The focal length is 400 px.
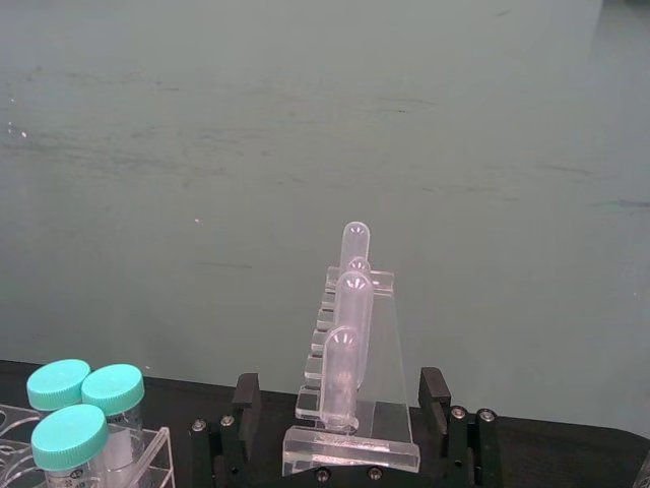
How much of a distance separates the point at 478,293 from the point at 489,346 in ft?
0.424

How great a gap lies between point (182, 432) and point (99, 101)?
0.596 m

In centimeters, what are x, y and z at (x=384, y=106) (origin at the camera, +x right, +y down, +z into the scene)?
(9.9, -22.6, 65.0)

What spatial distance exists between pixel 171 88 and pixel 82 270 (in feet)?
1.389

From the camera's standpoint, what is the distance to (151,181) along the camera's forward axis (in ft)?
2.416

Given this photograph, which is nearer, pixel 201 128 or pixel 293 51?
pixel 293 51

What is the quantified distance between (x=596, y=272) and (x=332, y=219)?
492mm

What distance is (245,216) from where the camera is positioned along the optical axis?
74.5cm

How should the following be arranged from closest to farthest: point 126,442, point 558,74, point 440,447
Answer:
point 440,447, point 126,442, point 558,74

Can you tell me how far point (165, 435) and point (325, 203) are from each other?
505mm

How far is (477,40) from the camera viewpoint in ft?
1.972

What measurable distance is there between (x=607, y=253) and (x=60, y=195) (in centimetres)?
102.1

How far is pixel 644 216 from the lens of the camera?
674 millimetres

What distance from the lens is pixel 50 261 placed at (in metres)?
0.818

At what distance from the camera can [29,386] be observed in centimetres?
23.8

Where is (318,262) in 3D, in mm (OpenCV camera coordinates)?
(-9, 34, 767)

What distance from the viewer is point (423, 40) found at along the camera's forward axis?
608 mm

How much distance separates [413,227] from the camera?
28.49 inches

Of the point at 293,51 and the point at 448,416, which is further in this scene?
the point at 293,51

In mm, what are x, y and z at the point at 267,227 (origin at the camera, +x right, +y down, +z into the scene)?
(-104, -34, 749)

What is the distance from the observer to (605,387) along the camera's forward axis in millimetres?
828

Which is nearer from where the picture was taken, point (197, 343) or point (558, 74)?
point (558, 74)

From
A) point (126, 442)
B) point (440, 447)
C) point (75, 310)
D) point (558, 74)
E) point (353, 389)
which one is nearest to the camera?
point (440, 447)
